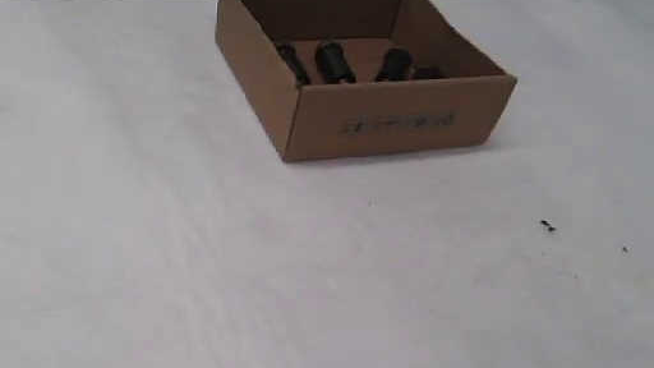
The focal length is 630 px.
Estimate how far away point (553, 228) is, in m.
0.396
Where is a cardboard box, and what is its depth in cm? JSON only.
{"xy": [314, 122], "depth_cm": 38.3}
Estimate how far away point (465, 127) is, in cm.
41.7
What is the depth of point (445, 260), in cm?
36.2
